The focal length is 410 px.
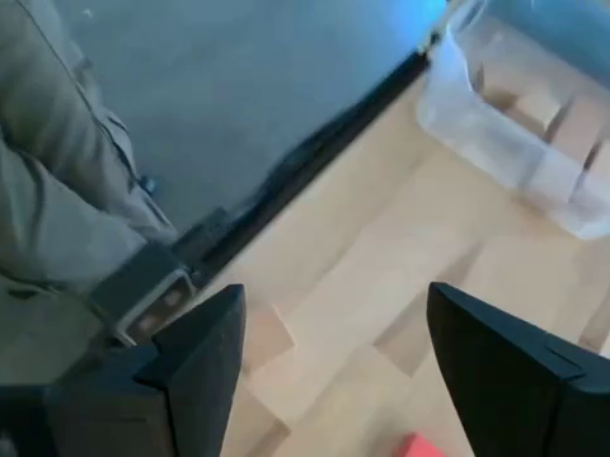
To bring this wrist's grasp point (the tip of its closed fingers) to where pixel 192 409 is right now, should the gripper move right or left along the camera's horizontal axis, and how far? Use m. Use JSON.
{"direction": "left", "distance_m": 0.029}

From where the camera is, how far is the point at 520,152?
293mm

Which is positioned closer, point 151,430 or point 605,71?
point 151,430

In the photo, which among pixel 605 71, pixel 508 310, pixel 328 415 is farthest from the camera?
pixel 605 71

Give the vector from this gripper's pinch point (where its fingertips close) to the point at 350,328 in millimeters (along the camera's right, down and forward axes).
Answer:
(19, 45, 153)

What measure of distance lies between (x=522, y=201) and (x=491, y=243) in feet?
0.168

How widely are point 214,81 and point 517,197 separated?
0.792 meters

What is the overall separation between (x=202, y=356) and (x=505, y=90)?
0.356 meters

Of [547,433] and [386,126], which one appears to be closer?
[547,433]

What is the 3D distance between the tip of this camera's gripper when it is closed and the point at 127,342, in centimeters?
13.6

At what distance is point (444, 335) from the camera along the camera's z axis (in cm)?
9.4

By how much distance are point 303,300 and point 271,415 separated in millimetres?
70

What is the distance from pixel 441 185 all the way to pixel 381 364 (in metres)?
0.146

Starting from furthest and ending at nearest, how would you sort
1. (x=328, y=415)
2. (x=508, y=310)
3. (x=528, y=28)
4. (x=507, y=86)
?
(x=528, y=28)
(x=507, y=86)
(x=508, y=310)
(x=328, y=415)

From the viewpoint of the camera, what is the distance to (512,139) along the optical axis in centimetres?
28.8

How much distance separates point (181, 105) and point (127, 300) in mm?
790

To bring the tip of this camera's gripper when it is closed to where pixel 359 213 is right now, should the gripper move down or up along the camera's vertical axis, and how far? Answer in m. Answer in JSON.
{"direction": "up", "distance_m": 0.029}

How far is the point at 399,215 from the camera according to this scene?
302 mm

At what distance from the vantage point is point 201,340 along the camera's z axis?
0.239 ft

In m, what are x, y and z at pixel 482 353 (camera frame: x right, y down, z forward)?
(0.034, 0.024, 0.079)

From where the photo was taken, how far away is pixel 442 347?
9.5 centimetres

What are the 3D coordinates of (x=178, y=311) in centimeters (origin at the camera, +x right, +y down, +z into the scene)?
(-7.2, 4.8, 23.5)

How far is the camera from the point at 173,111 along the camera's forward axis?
0.889 metres

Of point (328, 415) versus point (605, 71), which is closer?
point (328, 415)

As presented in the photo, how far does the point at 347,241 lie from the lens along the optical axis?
28.7 centimetres

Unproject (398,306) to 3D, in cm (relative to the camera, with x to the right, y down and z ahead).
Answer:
(6.2, 5.2, 27.3)

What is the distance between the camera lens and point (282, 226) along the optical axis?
0.284 meters
